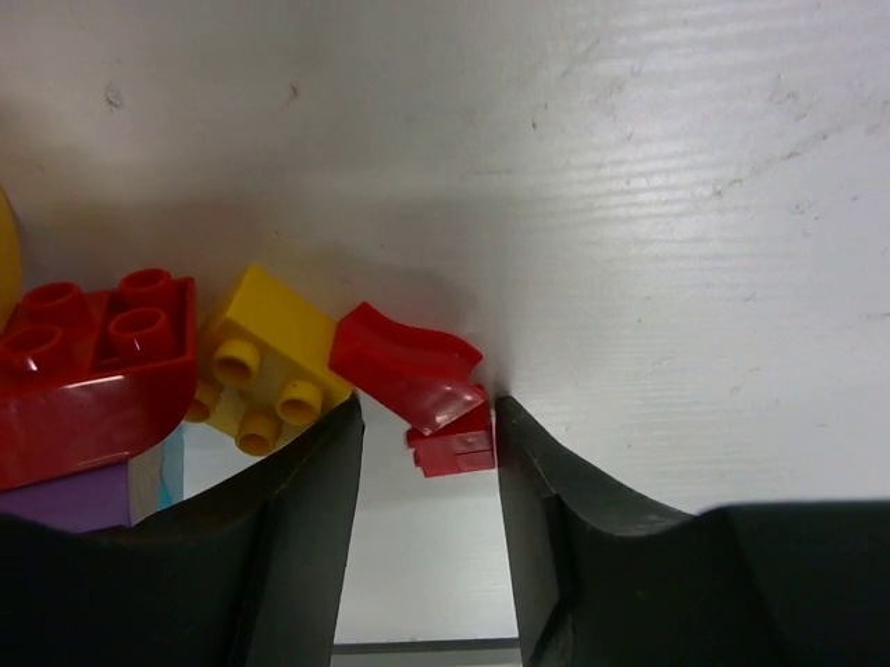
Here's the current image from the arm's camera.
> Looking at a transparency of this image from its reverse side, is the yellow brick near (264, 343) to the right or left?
Right
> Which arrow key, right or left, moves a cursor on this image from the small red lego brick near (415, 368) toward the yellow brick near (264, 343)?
Left
